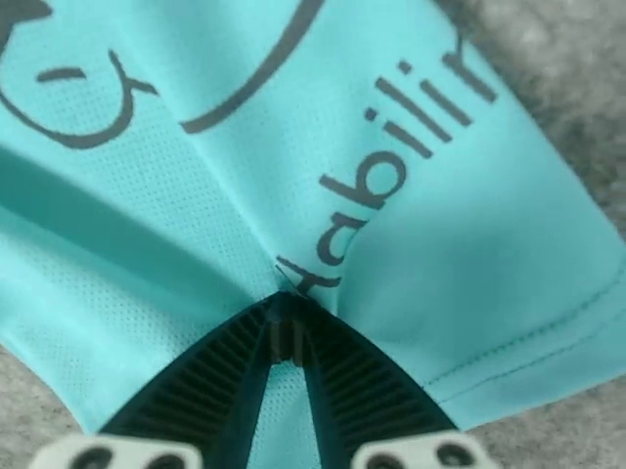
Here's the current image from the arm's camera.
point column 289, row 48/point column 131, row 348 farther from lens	point column 131, row 348
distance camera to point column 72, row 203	110 millimeters
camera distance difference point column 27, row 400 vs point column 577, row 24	67 millimeters
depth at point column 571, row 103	93 millimeters
